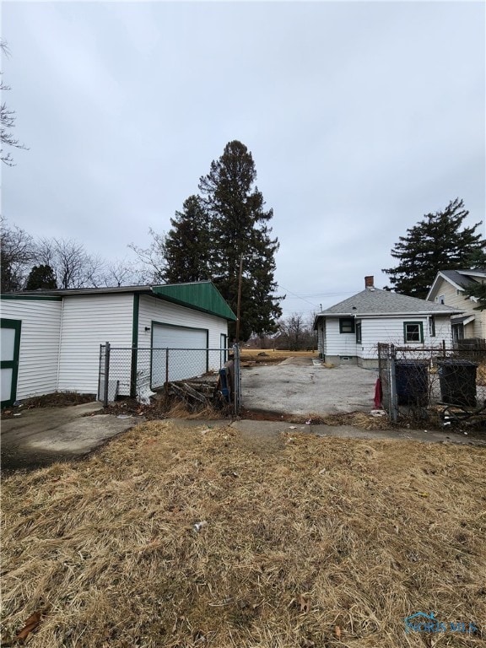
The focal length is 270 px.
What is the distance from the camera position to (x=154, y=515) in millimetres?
2578

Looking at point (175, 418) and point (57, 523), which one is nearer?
point (57, 523)

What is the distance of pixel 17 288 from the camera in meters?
21.0

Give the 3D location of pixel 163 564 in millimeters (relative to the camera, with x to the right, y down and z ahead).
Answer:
(-604, 1826, 2025)

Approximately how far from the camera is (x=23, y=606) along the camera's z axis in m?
1.70

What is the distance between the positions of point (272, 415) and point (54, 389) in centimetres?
682

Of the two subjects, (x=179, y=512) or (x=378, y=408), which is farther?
(x=378, y=408)

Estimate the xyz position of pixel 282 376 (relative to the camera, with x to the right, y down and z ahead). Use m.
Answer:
(1.86, 2.50, 12.66)

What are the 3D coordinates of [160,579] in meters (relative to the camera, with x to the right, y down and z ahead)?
(-0.58, 1.81, 1.90)

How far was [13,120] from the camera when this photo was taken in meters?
7.20

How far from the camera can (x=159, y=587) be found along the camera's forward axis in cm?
183

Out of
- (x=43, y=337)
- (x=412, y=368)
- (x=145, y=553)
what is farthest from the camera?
(x=43, y=337)

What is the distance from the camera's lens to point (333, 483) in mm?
3137

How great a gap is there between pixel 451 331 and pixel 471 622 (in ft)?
65.7

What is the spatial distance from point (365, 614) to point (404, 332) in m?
17.0

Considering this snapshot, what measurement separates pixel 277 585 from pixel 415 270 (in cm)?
3715

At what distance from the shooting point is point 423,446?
13.6 feet

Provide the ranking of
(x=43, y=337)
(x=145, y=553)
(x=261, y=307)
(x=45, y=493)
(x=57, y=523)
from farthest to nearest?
(x=261, y=307) > (x=43, y=337) > (x=45, y=493) > (x=57, y=523) > (x=145, y=553)

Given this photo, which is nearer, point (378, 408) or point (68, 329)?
point (378, 408)

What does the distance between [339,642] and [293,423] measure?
4032 mm

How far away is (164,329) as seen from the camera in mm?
9906

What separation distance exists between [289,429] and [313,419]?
0.79 m

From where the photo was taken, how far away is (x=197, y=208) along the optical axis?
2806 centimetres
